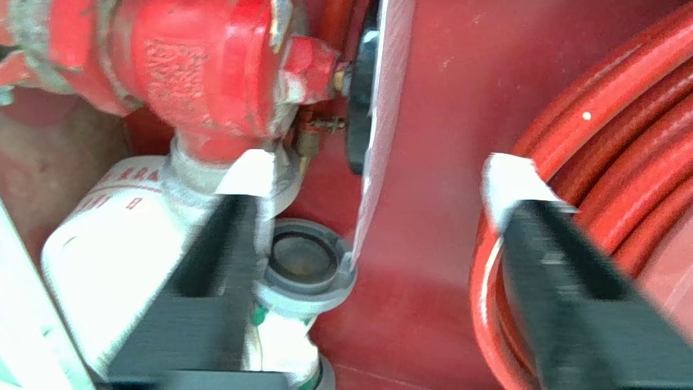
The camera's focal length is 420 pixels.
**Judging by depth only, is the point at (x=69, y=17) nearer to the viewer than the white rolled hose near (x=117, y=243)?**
Yes.

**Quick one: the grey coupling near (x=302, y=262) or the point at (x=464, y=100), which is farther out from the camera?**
Farther: the grey coupling near (x=302, y=262)

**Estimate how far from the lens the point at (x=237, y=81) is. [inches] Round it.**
The point at (x=237, y=81) sits about 9 inches away.

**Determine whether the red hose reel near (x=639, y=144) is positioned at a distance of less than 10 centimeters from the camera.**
No.

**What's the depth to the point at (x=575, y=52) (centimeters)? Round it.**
29 centimeters.

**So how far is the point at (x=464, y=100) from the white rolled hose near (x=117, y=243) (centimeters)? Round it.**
Looks like 30 centimeters.

